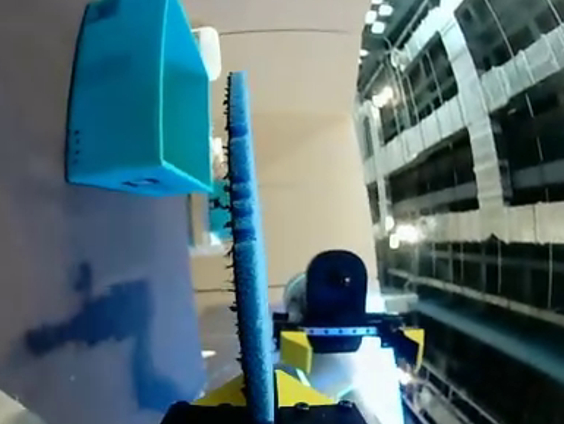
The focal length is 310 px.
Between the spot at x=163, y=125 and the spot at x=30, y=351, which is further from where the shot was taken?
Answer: spot at x=163, y=125
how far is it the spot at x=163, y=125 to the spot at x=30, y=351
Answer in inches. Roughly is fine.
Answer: 24
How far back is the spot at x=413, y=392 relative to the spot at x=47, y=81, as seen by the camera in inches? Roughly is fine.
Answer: 222
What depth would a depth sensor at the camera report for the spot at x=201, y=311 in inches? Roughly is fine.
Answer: 89
